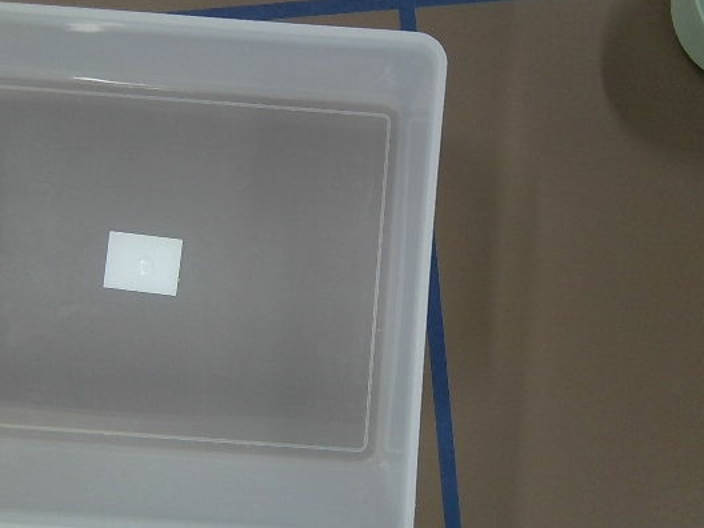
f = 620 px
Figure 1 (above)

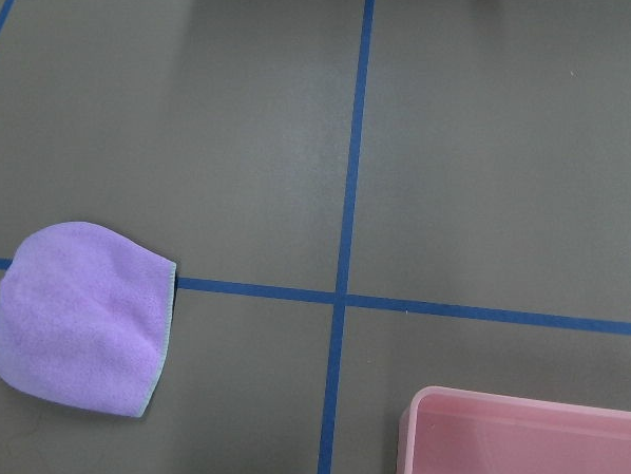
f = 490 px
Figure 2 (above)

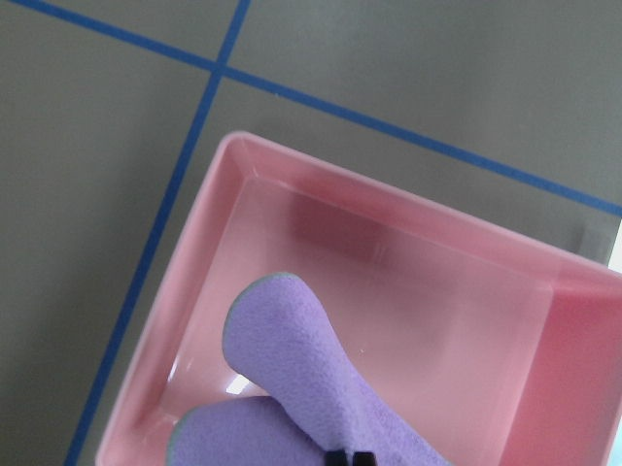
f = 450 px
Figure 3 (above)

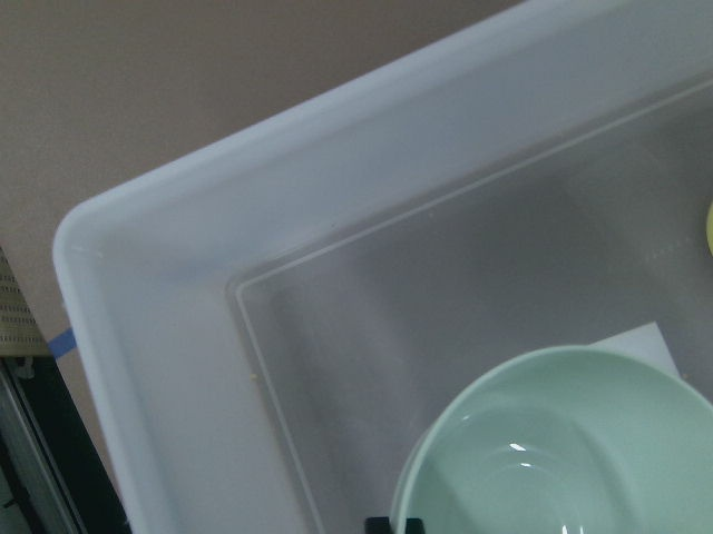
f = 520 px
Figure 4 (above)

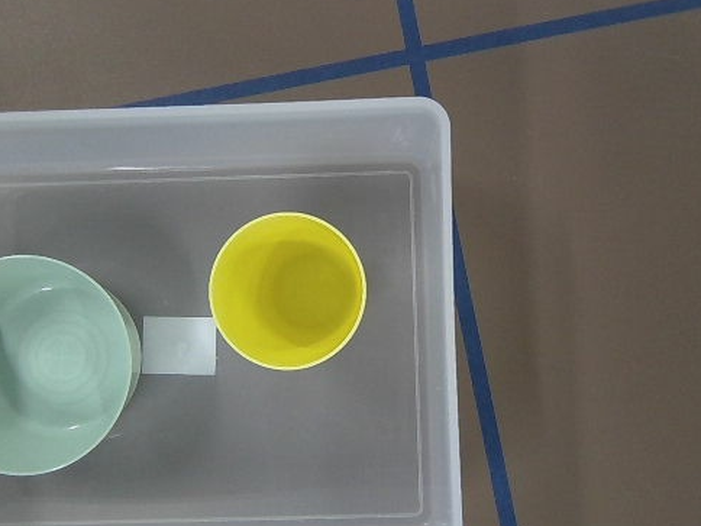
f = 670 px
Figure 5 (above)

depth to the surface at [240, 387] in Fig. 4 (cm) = 22.2
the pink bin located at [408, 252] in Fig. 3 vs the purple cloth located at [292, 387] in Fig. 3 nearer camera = purple cloth
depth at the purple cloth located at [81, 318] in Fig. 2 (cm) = 37.9
